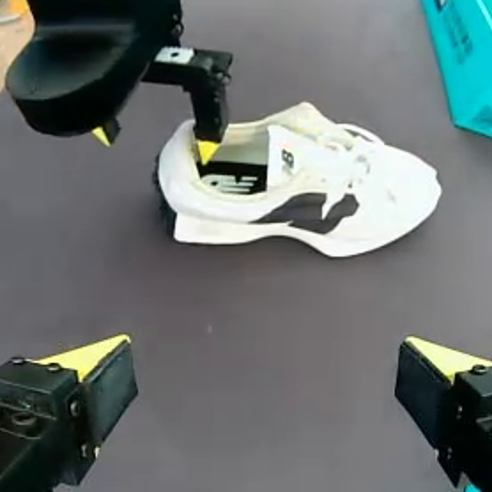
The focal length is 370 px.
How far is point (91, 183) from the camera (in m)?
0.370
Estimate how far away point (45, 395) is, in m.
0.062
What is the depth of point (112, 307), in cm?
32.2
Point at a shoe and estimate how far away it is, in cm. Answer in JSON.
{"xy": [307, 179], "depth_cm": 30.1}
